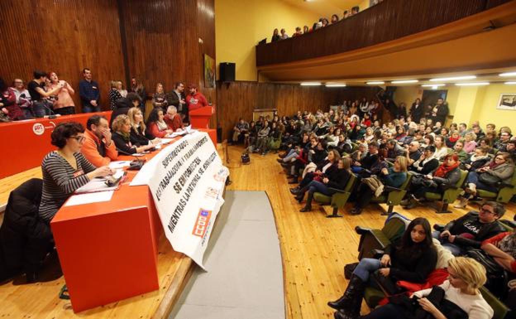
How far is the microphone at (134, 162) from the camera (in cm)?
234.4
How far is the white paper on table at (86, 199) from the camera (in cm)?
164.0
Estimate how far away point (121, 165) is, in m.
2.48
